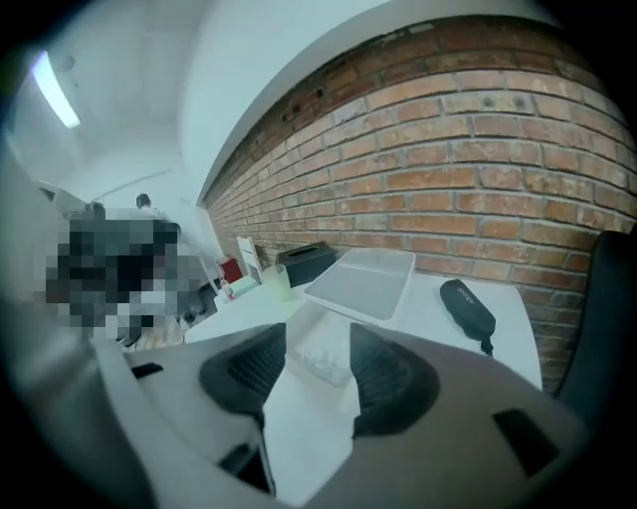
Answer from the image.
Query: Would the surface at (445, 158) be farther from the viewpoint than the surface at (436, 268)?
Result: no
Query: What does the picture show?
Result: A fisheye view from a gripper with two black ridged fingers over a white table holding a pale tray, a black box and a black pouch-like item, beside a brick wall, with a pixelated area on the left.
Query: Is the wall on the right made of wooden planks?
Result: No, it's made of bricks.
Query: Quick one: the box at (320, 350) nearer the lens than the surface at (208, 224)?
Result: yes
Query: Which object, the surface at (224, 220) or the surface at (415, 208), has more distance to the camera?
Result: the surface at (224, 220)
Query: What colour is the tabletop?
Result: White
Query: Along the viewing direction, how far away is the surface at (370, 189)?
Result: 414 millimetres
